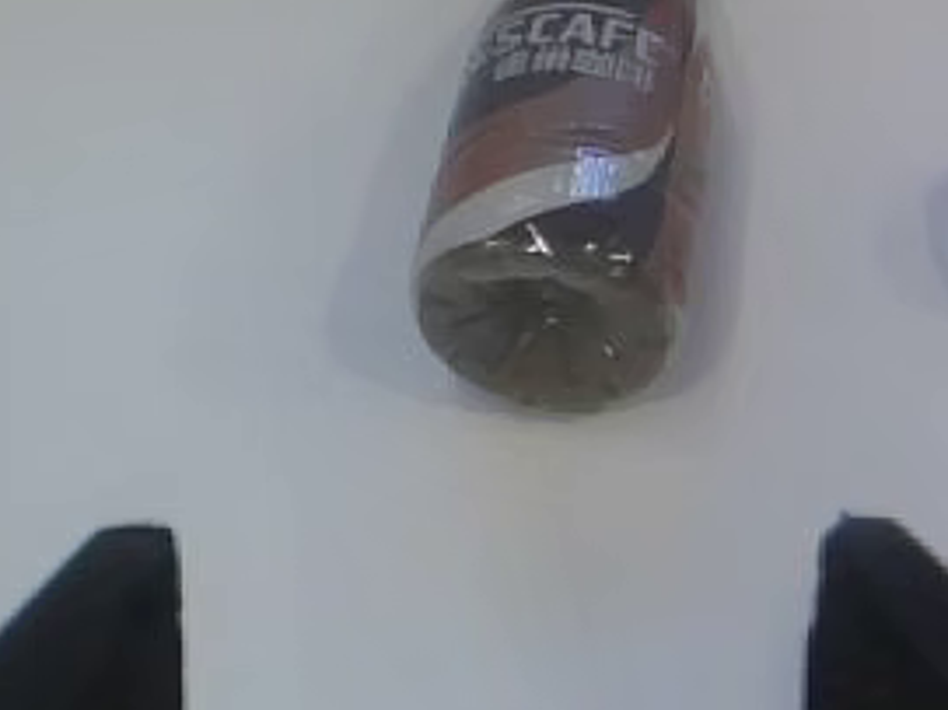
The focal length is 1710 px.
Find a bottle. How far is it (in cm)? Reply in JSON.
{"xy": [554, 239], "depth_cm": 32.9}
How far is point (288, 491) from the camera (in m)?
0.37
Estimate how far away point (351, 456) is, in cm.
37.1
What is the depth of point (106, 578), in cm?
10.7
